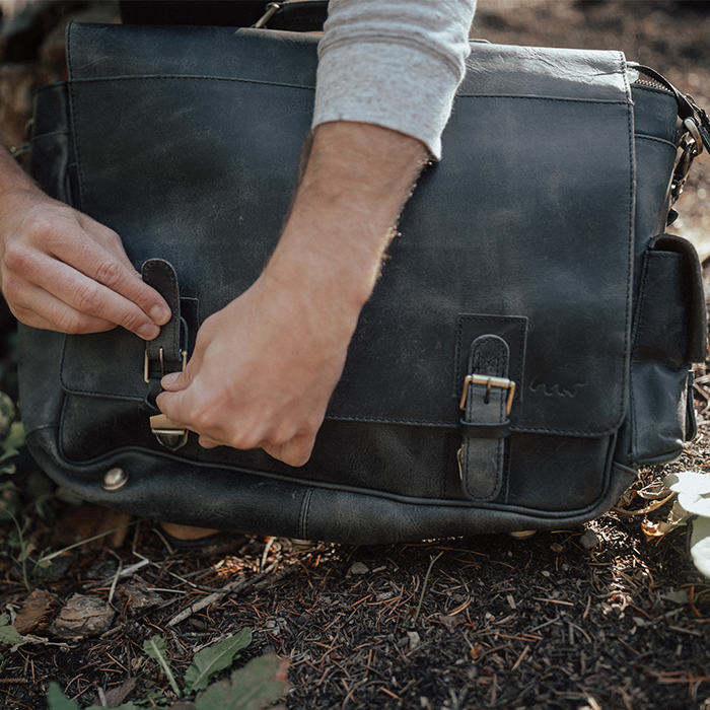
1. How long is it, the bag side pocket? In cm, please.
I'd put the bag side pocket at 13.5cm.
